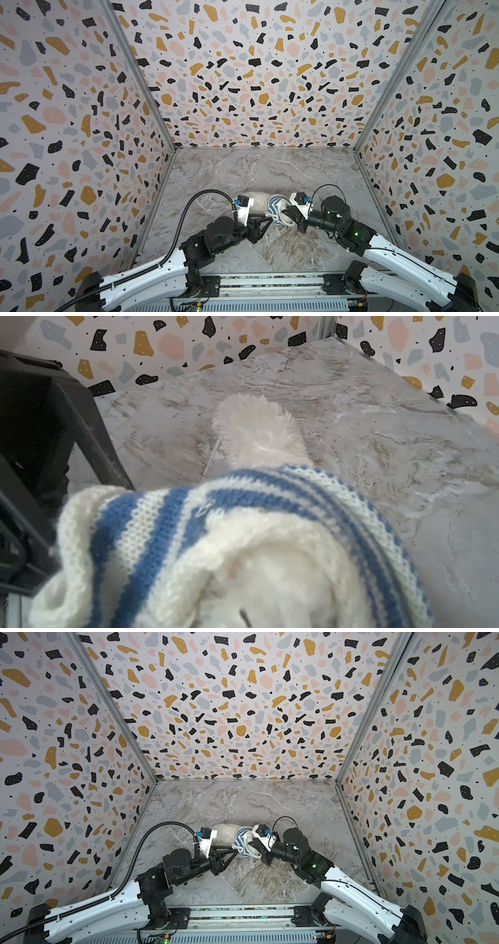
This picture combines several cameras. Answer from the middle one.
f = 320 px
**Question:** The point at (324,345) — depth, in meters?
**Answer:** 0.783 m.

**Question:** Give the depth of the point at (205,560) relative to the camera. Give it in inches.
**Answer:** 2.9 in.

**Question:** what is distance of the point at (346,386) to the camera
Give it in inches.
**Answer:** 25.8 in.

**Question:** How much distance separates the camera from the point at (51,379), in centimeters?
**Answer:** 15.0 cm.

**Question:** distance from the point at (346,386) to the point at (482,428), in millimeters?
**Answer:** 248 mm.

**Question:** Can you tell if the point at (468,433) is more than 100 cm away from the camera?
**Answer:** No.

